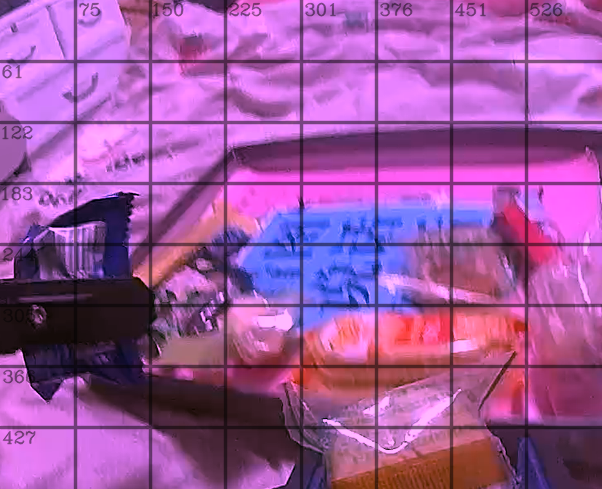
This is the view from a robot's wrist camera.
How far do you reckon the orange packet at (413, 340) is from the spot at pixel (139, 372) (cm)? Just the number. 10.7
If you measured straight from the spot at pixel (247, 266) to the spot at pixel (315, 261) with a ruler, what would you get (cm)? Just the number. 4.9
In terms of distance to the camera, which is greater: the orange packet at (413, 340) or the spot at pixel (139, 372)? orange packet at (413, 340)
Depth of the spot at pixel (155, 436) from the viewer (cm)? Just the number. 24.1
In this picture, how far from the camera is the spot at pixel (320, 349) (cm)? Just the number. 21.2
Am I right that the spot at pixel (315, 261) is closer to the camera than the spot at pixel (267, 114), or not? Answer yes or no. yes
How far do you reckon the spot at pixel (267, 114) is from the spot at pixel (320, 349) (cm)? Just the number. 36.9
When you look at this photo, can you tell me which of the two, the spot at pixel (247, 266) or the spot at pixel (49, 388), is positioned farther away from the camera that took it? spot at pixel (247, 266)
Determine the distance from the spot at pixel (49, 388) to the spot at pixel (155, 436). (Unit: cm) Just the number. 8.6
